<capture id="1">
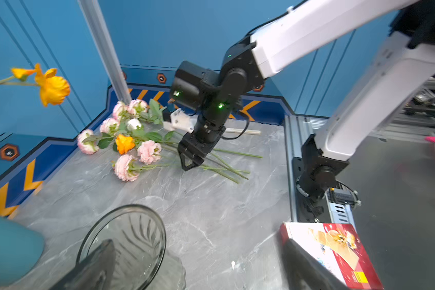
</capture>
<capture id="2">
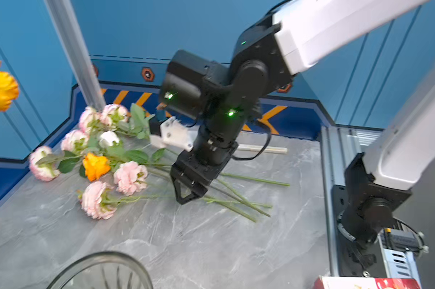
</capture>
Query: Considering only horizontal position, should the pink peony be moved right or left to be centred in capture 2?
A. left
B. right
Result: B.
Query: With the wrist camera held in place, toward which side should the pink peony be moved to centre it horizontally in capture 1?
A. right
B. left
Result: A.
